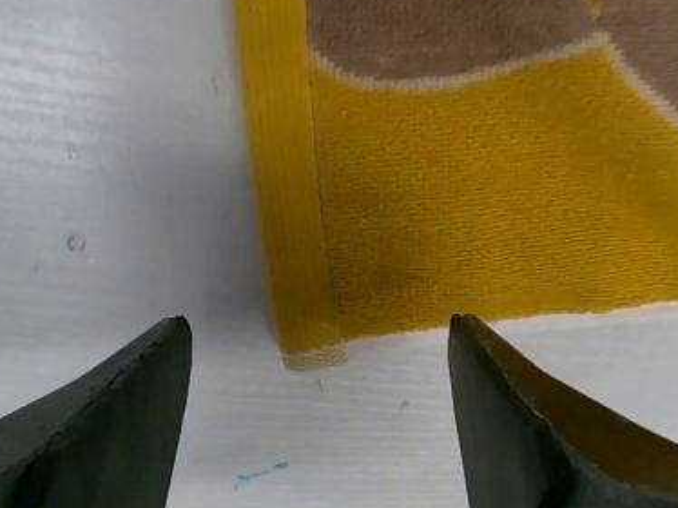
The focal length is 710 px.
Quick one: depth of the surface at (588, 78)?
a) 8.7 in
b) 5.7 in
b)

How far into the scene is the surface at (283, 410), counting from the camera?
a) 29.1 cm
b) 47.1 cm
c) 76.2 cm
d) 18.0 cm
d)

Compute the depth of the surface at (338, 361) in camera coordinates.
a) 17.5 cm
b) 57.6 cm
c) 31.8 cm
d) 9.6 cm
a)

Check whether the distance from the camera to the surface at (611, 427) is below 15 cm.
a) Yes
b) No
a)

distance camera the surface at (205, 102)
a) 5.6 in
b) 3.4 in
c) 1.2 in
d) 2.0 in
a)

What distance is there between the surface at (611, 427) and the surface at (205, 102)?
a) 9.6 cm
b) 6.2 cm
a)

